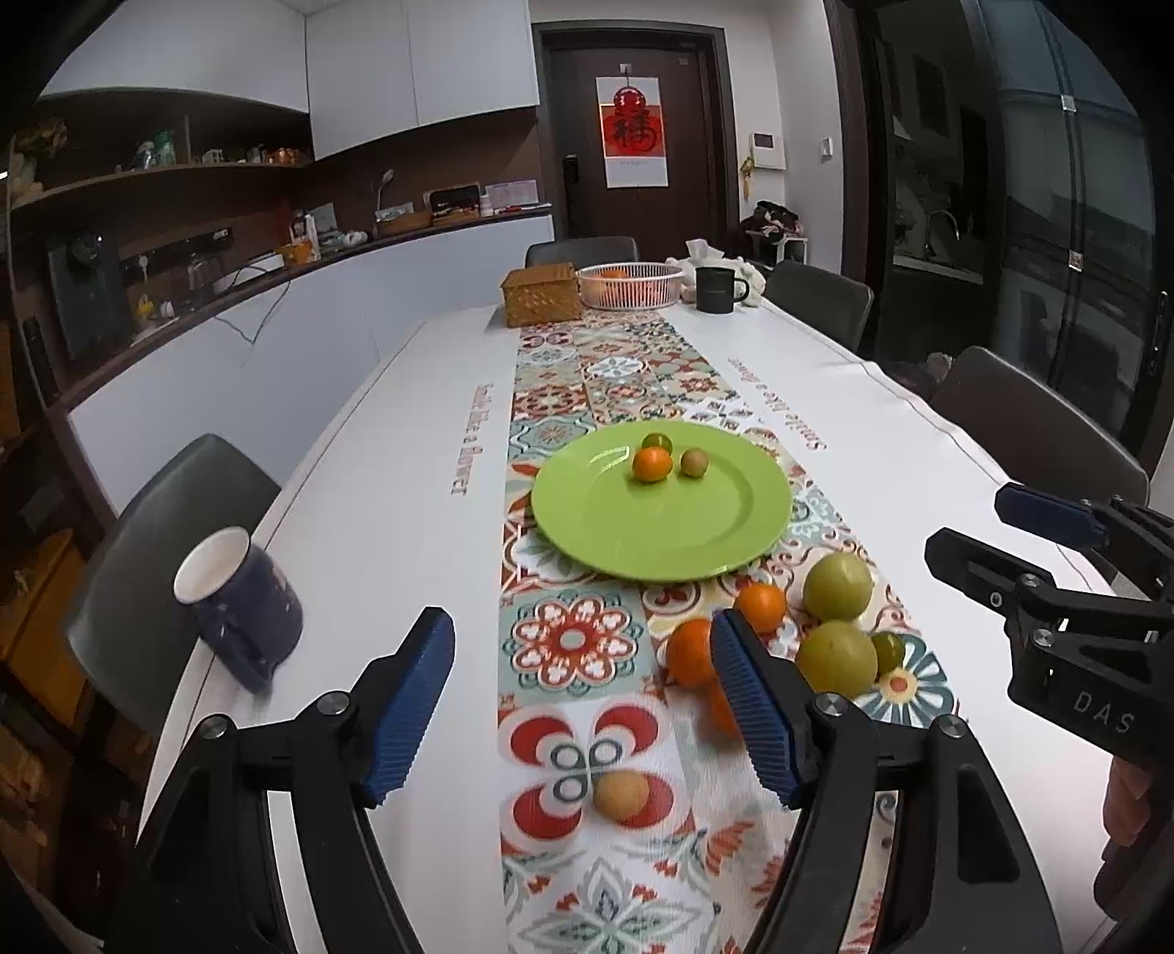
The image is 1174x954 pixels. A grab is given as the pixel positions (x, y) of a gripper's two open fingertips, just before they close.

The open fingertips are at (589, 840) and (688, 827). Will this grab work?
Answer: No

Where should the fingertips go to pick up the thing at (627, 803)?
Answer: [[574, 802], [669, 795]]

